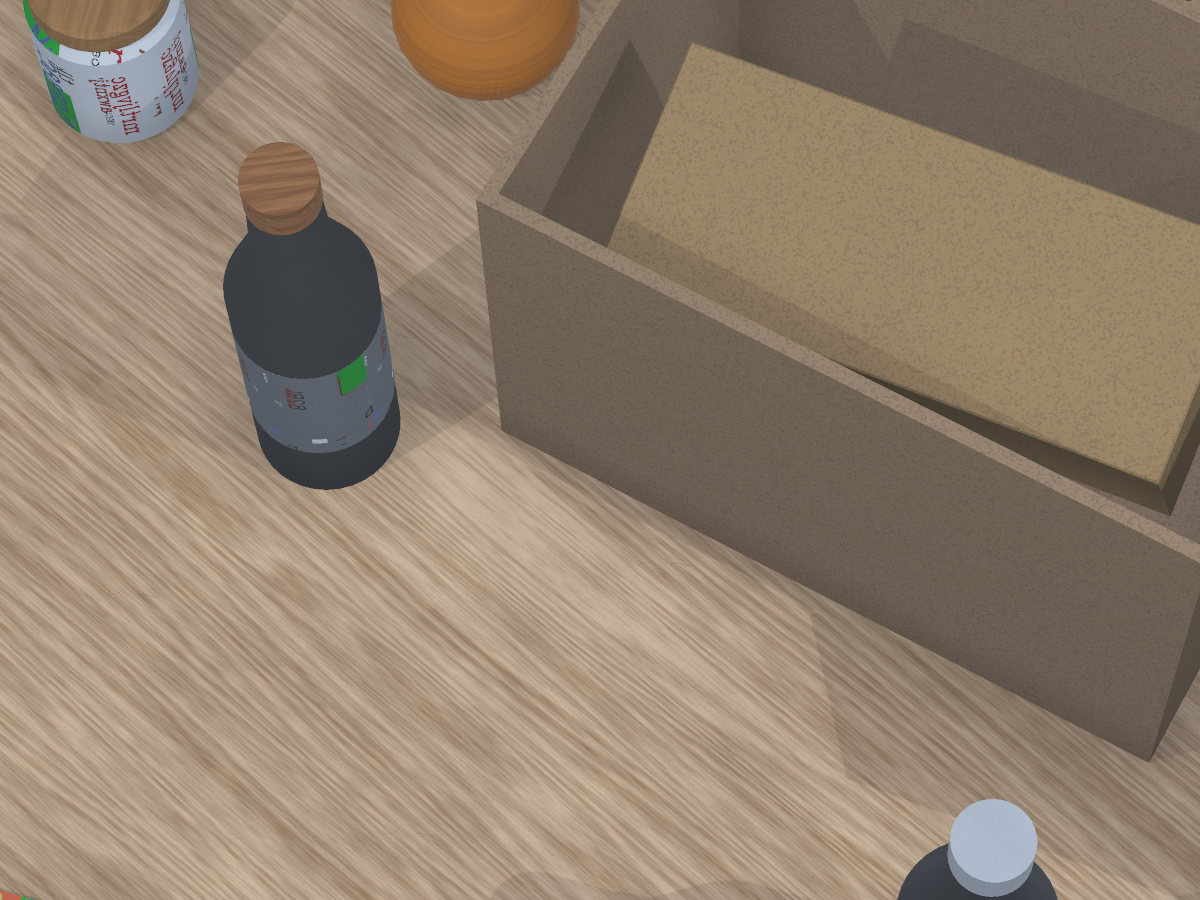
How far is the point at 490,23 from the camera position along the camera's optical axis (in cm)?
180.9

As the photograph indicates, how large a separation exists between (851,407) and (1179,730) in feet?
0.824

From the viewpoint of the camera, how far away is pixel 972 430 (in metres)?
1.641

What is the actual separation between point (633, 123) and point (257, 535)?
0.762ft

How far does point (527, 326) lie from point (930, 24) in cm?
20.8

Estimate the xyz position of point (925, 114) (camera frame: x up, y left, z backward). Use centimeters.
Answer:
(14.0, -13.6, -181.4)

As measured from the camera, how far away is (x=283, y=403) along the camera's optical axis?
1724 mm

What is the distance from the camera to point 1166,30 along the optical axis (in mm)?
1648

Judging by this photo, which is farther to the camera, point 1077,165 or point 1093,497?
point 1077,165

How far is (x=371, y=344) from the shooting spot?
5.589ft

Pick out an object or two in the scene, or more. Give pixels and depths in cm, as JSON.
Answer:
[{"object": "box", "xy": [932, 270], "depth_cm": 161.1}]

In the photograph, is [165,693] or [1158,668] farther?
[165,693]

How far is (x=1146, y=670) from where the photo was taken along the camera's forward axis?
5.459ft

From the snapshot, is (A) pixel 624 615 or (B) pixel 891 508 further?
(A) pixel 624 615

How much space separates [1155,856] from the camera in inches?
68.30

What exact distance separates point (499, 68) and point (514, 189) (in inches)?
7.96

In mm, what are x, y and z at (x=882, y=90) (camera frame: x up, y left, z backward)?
(150, -118, -1816)

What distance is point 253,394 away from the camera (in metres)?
1.741
